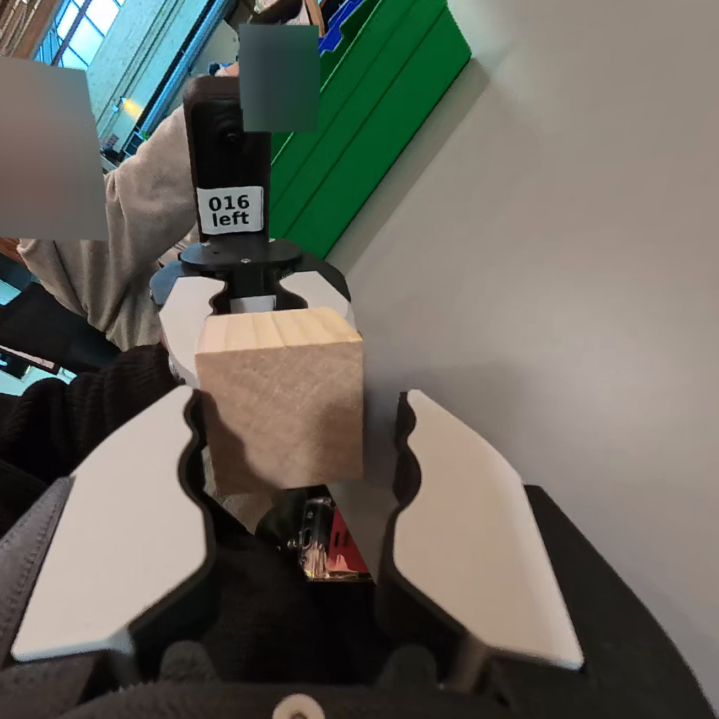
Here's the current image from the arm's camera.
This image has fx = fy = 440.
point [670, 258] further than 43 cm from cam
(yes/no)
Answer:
no
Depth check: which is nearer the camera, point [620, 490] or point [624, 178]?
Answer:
point [620, 490]
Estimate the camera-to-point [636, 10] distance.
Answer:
32.5 cm
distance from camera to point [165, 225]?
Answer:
93.1 cm
